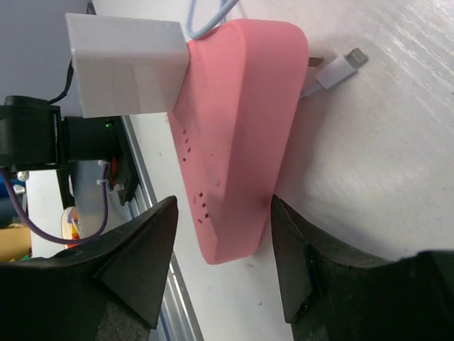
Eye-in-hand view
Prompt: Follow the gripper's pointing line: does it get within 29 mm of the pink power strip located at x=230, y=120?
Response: No.

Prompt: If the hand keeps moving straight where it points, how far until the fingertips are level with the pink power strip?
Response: ~11 mm.

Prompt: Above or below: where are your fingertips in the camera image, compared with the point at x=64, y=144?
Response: Below.

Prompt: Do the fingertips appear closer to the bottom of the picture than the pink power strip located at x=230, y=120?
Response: Yes.

